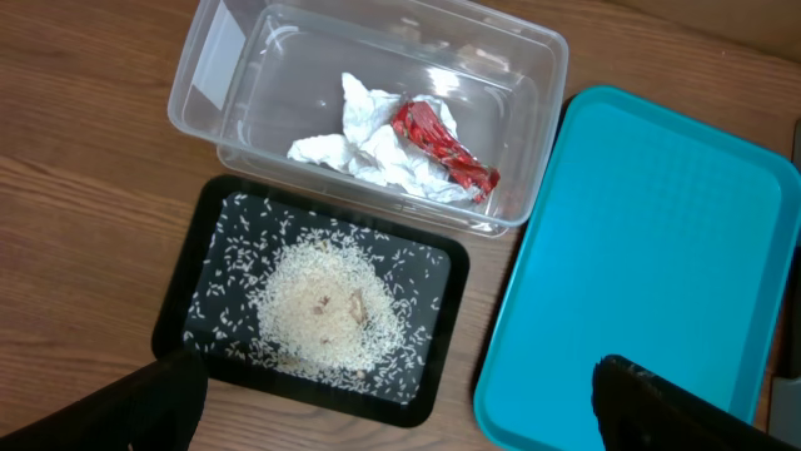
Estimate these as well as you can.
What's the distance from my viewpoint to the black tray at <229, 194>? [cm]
Roughly 42.3 cm.
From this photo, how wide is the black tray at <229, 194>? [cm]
19.9 cm
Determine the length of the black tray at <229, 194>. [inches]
Looks like 11.2 in.
